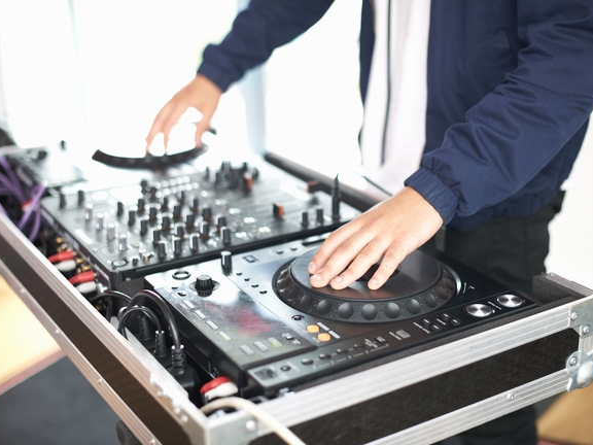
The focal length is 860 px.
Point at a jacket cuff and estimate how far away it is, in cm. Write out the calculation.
Position in the image: (433, 193)
Endpoints: (414, 173), (454, 214)
Apparent size = √((454 - 414)² + (214 - 173)²) = 57 px
Actual size ≈ 9.0 cm
Distance from the camera = focal length · actual size / apparent size = 860 · 9.0 / 57 = 135.8 cm
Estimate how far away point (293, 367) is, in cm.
116.9
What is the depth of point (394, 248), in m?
1.318
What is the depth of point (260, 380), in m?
1.142
